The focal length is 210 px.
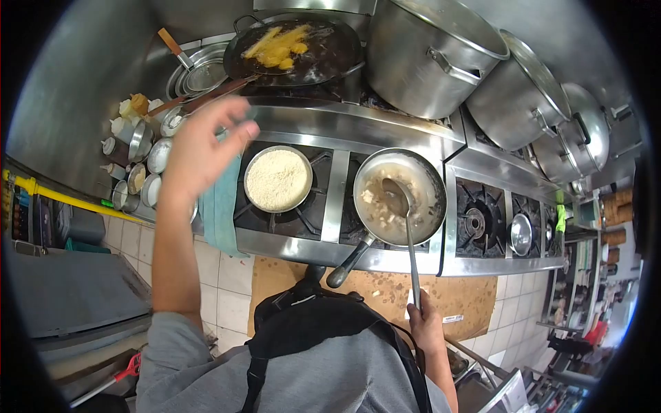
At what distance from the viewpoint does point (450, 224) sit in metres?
0.649

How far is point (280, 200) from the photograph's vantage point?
1.981 ft

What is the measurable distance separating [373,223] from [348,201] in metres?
0.103

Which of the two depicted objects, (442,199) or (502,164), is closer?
(442,199)

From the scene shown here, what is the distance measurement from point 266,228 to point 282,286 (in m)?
0.739

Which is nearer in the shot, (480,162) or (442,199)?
(442,199)

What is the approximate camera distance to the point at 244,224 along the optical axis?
2.019ft

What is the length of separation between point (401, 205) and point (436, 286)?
3.476 ft

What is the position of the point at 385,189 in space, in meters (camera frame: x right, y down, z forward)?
(0.171, -0.047, 0.598)

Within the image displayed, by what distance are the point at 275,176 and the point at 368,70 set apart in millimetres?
412

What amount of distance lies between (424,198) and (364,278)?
2.761 ft

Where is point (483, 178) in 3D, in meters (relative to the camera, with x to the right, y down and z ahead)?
(0.647, -0.111, 0.694)

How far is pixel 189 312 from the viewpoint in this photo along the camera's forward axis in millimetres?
244

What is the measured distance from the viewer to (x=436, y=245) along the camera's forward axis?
24.92 inches

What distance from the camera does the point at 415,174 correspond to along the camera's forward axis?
0.623 m

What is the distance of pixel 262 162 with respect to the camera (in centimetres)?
61.8

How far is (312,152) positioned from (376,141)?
0.701 ft

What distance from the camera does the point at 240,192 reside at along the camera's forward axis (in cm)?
63.8

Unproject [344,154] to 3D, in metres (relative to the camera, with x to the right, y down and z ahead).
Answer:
(0.059, -0.168, 0.681)

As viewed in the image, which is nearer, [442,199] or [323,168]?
[442,199]

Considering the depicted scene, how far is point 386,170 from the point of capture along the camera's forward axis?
24.66 inches
